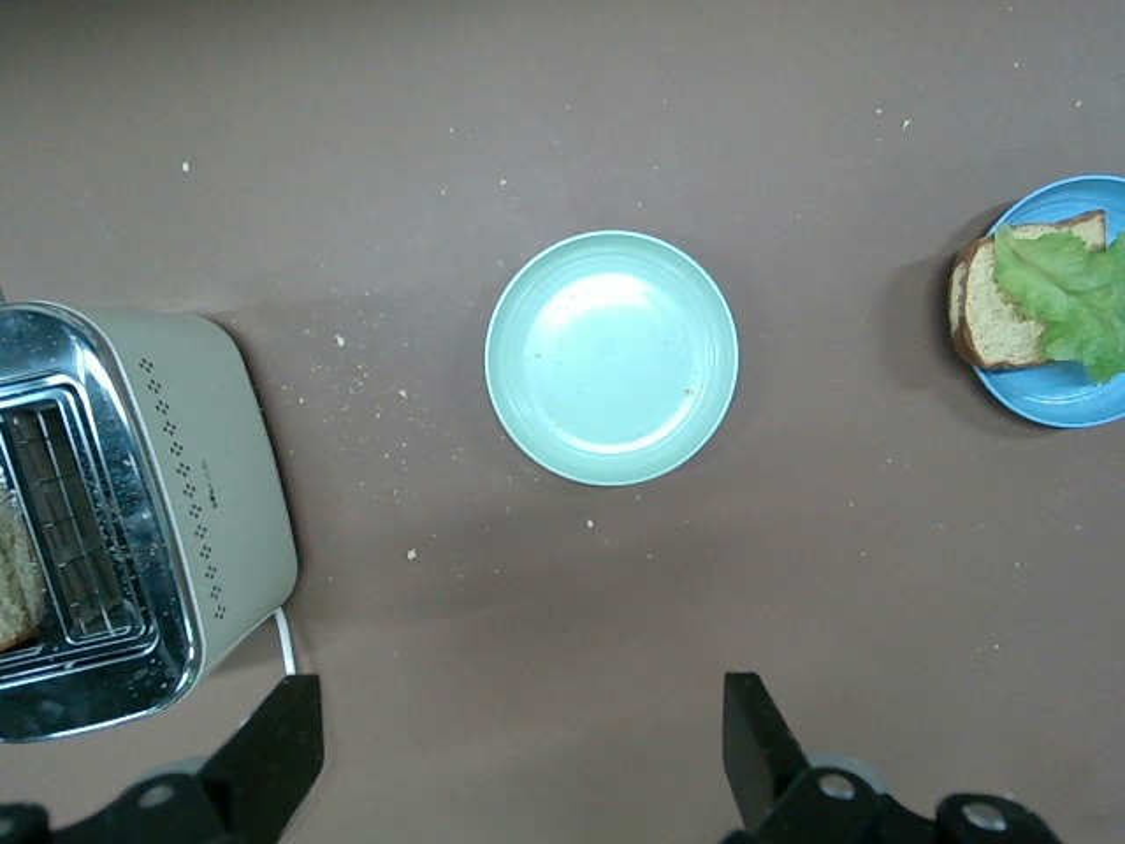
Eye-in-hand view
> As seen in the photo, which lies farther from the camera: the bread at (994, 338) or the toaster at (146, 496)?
The farther one is the bread.
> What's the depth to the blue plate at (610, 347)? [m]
0.553 m.
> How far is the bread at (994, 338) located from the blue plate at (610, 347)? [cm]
29.6 cm
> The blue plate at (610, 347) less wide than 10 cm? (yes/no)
no
